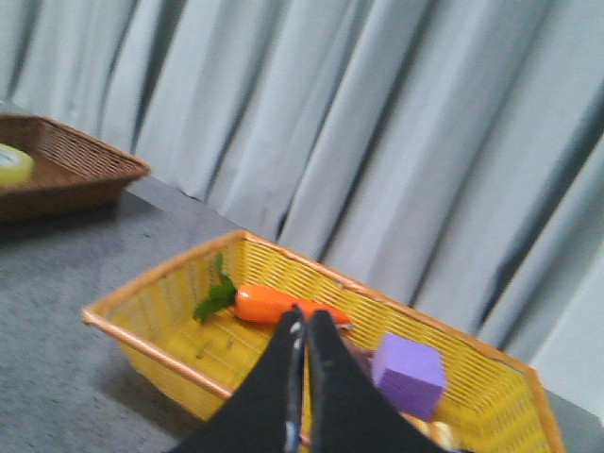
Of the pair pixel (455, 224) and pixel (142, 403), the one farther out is pixel (455, 224).
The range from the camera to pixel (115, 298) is 14.8 in.
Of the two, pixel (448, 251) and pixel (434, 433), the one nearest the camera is pixel (434, 433).
